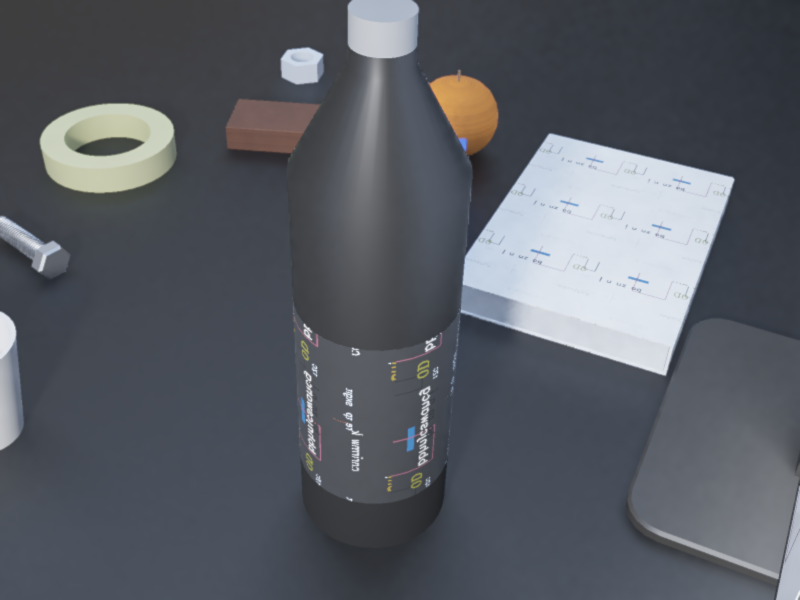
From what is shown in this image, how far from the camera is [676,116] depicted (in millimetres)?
1009

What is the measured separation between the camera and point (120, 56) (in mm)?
1076

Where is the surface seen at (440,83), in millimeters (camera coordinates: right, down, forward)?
(36, -194, 901)

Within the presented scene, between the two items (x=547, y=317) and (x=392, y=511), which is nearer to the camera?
(x=392, y=511)

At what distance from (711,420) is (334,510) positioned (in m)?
0.262

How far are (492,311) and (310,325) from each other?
0.272 meters

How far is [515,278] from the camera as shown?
0.749 m

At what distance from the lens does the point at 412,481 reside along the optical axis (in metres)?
0.560

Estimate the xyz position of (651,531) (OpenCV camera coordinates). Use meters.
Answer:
(0.149, 0.137, 0.593)

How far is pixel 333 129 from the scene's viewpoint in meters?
0.442

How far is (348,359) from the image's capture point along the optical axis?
0.497 meters

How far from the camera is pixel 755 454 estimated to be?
0.641m

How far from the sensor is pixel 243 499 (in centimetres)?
61.3

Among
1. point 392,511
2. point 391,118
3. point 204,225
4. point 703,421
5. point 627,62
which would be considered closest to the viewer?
point 391,118

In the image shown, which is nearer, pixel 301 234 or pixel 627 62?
pixel 301 234

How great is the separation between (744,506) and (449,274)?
0.860 ft

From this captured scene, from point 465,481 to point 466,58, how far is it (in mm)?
603

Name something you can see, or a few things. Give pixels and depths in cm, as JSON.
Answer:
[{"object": "book", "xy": [597, 251], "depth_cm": 77.9}, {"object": "box", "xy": [268, 125], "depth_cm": 92.3}]
